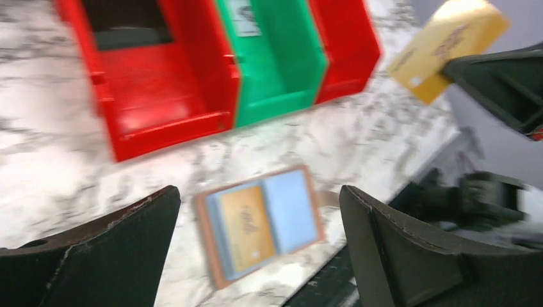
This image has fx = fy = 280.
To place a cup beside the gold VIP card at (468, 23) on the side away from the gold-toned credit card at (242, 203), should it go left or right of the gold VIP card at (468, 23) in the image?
right

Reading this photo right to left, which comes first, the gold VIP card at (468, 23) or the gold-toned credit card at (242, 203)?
the gold VIP card

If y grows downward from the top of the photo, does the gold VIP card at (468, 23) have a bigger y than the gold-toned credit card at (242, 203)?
no

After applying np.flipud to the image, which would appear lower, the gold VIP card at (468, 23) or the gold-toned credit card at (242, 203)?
the gold VIP card

